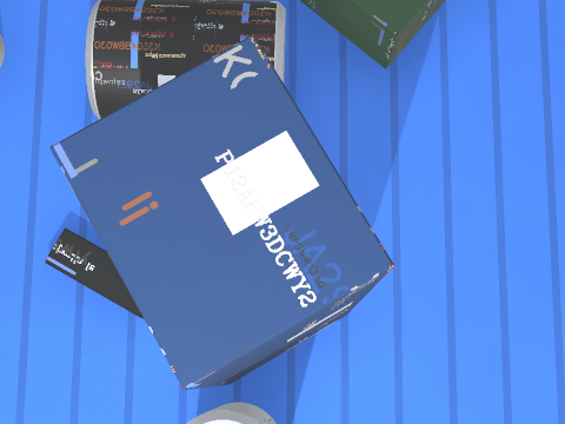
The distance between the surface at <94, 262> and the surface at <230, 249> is 24.9 centimetres.
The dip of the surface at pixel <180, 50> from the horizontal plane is 9°.
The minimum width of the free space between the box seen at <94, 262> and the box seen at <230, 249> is 0.5 centimetres.
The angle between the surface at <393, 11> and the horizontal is 0°.
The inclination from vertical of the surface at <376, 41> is 0°.
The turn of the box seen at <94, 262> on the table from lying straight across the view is 29°.
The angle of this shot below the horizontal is 80°.
